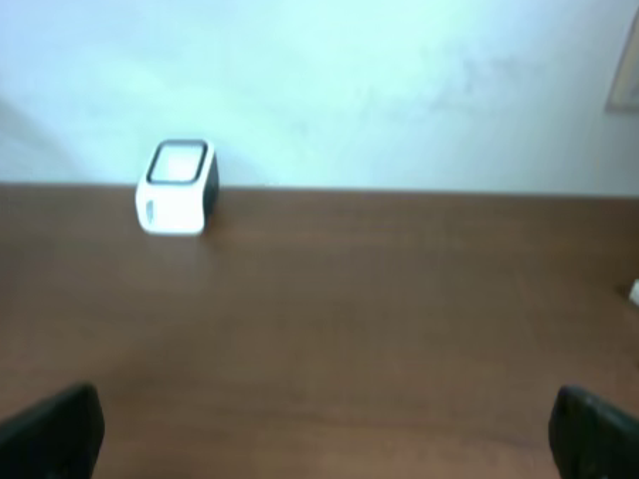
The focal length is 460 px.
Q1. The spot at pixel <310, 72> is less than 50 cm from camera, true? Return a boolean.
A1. false

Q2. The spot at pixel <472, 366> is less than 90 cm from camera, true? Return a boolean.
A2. true

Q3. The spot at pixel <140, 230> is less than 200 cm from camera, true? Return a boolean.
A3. true

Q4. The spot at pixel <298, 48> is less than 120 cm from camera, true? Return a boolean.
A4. true

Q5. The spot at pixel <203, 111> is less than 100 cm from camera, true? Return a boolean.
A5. true

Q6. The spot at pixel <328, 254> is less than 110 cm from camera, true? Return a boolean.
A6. true

